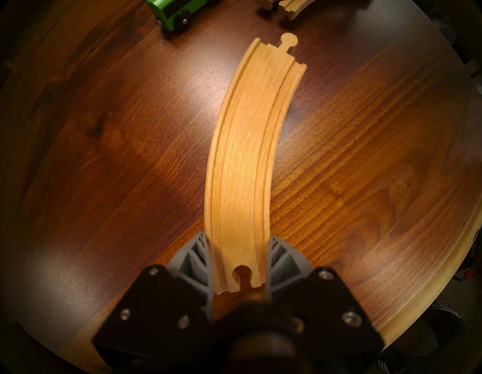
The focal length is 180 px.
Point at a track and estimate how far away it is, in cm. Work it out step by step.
Position in the image: (268, 74)
Edges: (209, 155), (272, 167)
Span in the image = √((272 − 209)² + (167 − 155)²) = 64 px
Real span ≈ 3.9 cm
Depth = focal length × real span / span in the image = 180 × 3.9 / 64 = 11.0 cm
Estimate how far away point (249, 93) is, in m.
0.108
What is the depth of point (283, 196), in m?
0.151
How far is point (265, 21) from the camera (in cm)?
14.6
